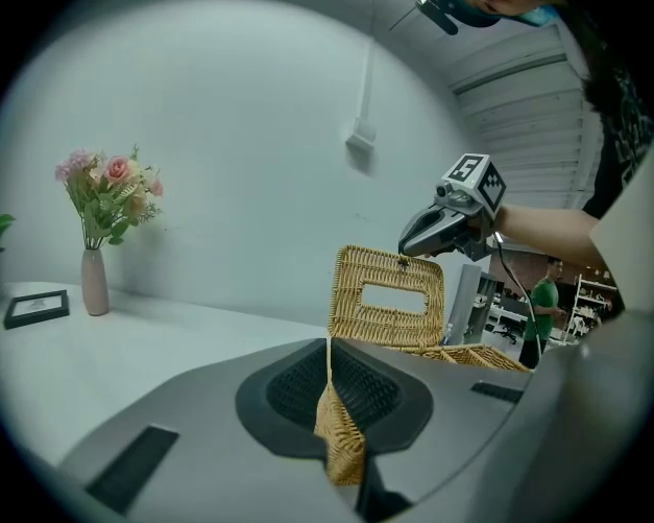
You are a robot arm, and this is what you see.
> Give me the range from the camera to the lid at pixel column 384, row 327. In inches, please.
7.8 inches
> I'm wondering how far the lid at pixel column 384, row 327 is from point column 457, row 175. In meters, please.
0.249 meters
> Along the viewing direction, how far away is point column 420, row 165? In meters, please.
0.616 meters
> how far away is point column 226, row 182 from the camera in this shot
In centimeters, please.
34.0 centimeters
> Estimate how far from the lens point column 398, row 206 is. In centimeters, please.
57.8 centimeters
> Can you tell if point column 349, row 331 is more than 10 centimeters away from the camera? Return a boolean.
true
